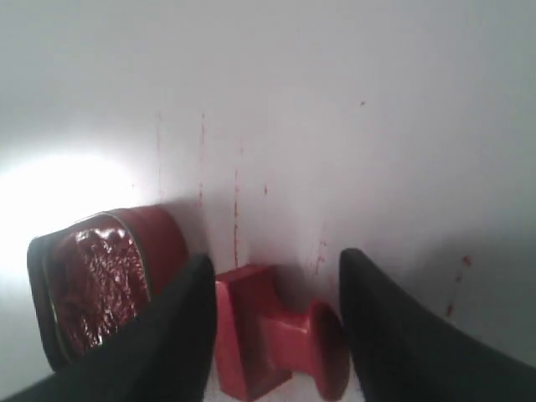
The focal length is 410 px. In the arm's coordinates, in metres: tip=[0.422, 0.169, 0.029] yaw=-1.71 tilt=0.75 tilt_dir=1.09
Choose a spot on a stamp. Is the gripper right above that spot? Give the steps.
Stamp: pixel (272, 334)
Where the gripper would land: (317, 277)
Gap right in the picture ≈ -0.006 m
Gap up in the picture ≈ -0.017 m
Picture right, in the arm's axes = (cos(yaw), sin(yaw)) = (cos(-1.71), sin(-1.71)) = (-0.139, -0.990)
Picture up, in the arm's axes = (-sin(yaw), cos(yaw)) = (0.990, -0.139)
Move = gap right · picture right + gap up · picture up = -0.006 · (-0.139, -0.990) + (-0.017) · (0.990, -0.139) = (-0.016, 0.008) m
Target = tip + move = (0.422, 0.169) + (-0.016, 0.008) = (0.406, 0.177) m
Distance to move = √((-0.016)² + 0.008²) = 0.018 m
Lined up (within 0.02 m)? 0.018 < 0.02, so yes
